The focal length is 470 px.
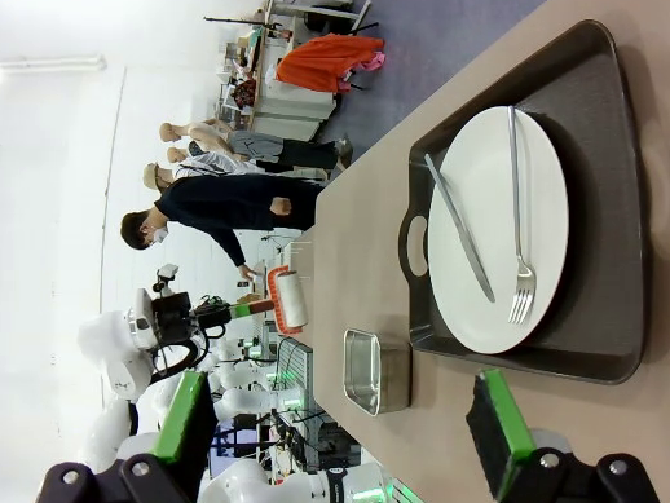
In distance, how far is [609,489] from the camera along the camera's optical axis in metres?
0.08

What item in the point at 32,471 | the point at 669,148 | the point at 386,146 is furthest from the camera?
the point at 32,471

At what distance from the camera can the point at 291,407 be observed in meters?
2.28

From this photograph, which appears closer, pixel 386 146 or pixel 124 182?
pixel 386 146

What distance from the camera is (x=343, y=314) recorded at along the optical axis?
105.6cm

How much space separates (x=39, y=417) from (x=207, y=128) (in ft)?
10.93

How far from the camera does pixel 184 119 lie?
4448mm

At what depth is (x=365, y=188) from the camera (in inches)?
37.52

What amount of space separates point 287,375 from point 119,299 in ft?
7.74

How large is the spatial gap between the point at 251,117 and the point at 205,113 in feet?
2.27

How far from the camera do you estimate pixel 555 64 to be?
1.231 ft

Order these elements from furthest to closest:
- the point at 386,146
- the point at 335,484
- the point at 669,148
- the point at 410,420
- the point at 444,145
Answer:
the point at 335,484 > the point at 386,146 > the point at 410,420 > the point at 444,145 > the point at 669,148

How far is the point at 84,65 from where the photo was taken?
4064mm

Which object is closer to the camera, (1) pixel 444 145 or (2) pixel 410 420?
(1) pixel 444 145

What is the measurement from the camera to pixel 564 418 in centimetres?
37.0

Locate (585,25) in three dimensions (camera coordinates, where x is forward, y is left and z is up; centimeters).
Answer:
(31.4, -20.3, 18.7)

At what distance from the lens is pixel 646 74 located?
292 mm

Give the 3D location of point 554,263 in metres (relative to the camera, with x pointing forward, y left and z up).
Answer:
(0.379, -0.191, -0.010)

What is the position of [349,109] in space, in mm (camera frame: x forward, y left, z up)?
(4080, -128, 1276)

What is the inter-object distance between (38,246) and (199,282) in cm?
171.4

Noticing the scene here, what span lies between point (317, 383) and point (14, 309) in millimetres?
4112

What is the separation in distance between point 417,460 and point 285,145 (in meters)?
3.47

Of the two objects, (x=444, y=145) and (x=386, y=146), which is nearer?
(x=444, y=145)
